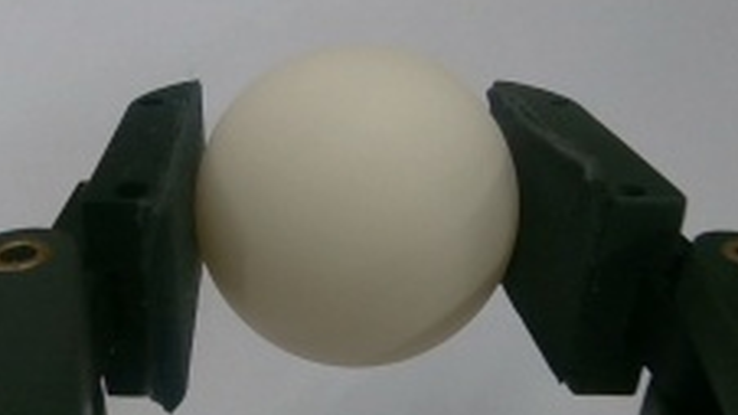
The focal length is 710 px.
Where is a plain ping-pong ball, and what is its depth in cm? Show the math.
Pixel: (354, 194)
Edges: (197, 207), (517, 207)
Apparent size = 517 - 197 = 320 px
True size ≈ 4.4 cm
Depth = focal length × true size / apparent size = 710 × 4.4 / 320 = 9.8 cm
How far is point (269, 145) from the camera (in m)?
0.10
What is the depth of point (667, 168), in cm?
22.7
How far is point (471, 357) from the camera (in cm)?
18.8
